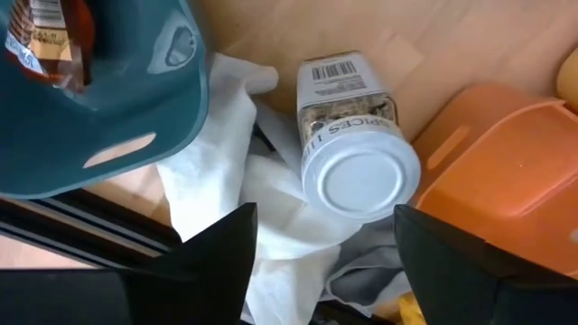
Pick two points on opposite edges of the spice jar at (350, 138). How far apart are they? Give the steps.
Physical size ~ 3.6 cm
Opposite edges: (303, 148), (399, 129)
Size in pixels = sqrt((399 - 303)**2 + (148 - 129)**2) = 98 px
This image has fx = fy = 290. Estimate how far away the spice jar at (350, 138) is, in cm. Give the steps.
Depth = focal length * physical size / size in pixels = 290 * 3.6 / 98 = 10.7 cm
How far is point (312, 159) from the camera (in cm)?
10.9
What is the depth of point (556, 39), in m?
0.180
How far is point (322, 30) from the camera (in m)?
0.179
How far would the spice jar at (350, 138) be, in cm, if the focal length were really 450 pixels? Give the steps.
Depth = focal length * physical size / size in pixels = 450 * 3.6 / 98 = 16.5 cm
